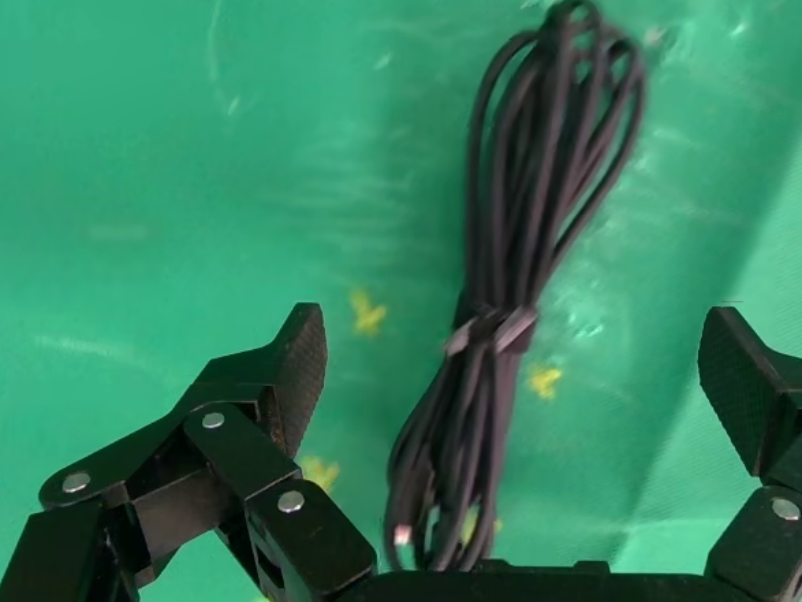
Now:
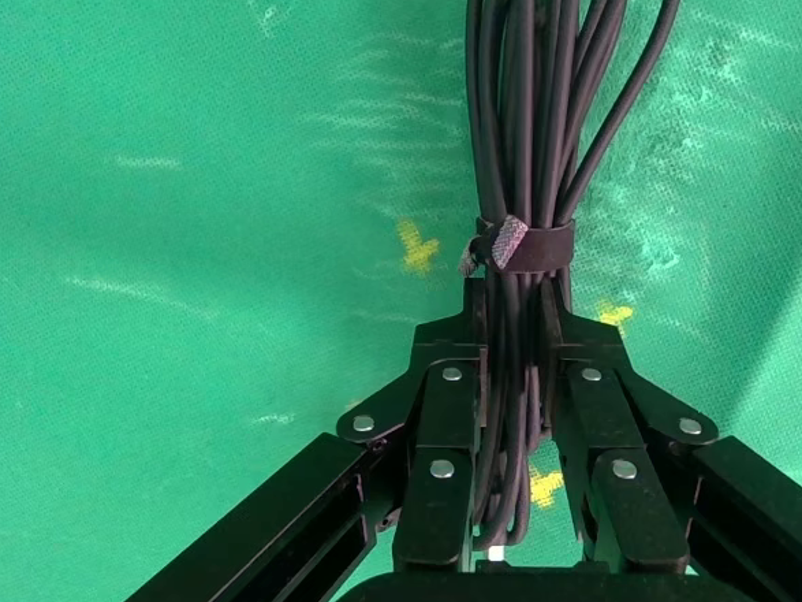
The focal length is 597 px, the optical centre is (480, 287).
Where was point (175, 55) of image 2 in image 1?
[145, 138]
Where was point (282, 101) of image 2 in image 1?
[243, 182]
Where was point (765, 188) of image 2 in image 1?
[677, 266]
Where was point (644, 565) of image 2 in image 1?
on the gripper
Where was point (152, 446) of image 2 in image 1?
hidden
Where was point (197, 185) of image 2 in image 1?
[162, 254]
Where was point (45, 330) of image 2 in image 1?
[12, 385]
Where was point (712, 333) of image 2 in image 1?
[632, 393]
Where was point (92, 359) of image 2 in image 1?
[56, 412]
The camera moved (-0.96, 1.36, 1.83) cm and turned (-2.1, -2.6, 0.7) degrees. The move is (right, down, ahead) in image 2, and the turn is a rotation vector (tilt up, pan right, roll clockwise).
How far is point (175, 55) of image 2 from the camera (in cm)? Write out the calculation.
Match in image 1: (145, 138)
Lens distortion: small
Without the rotation = (145, 138) rotated by (2.1, 2.6, -0.7) degrees = (175, 122)
Shift in y = 122 − 55 = 67 px
Pixels from centre = 122 − 287 = -165 px
Depth = (focal length × move down − pixels from centre × move ahead) / shift = (597 × 1.36 − (-165) × 1.83) / 67 = (811.92 − (-301.95)) / 67 = 1113.87 / 67 = 16.6 cm
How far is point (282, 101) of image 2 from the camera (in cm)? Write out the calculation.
Match in image 1: (243, 182)
Lens distortion: small
Without the rotation = (243, 182) rotated by (2.1, 2.6, -0.7) degrees = (271, 164)
Shift in y = 164 − 101 = 63 px
Pixels from centre = 164 − 287 = -123 px
Depth = (focal length × move down − pixels from centre × move ahead) / shift = (597 × 1.36 − (-123) × 1.83) / 63 = (811.92 − (-225.09)) / 63 = 1037.01 / 63 = 16.5 cm
